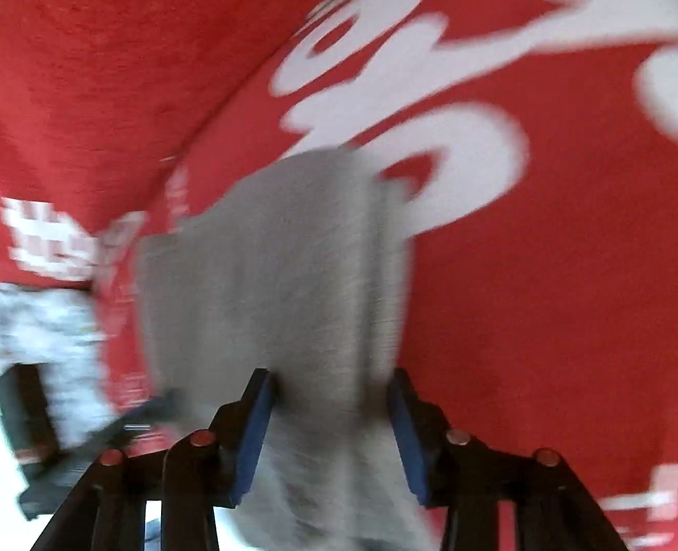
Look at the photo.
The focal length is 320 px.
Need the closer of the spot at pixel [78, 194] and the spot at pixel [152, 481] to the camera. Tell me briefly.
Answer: the spot at pixel [152, 481]
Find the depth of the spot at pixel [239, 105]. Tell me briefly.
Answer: About 26.8 cm.
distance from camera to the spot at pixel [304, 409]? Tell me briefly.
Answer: I'd say 14.3 cm.
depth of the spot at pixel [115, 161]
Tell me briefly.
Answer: The spot at pixel [115, 161] sits about 29.4 cm away.
